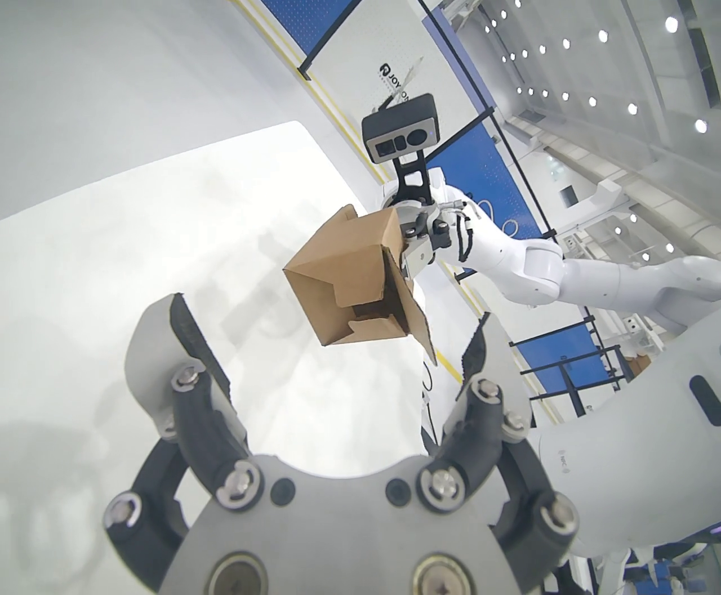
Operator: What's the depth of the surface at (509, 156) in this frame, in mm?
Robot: 2546mm from the camera.
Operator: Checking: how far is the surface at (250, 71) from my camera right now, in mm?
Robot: The depth is 1829mm.
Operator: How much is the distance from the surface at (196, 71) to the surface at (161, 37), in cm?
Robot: They're about 23.6cm apart.
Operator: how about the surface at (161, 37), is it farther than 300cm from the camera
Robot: No.
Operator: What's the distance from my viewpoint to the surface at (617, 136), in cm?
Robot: Roughly 425.6cm from the viewpoint.
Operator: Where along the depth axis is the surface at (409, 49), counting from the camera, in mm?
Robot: About 2220mm.
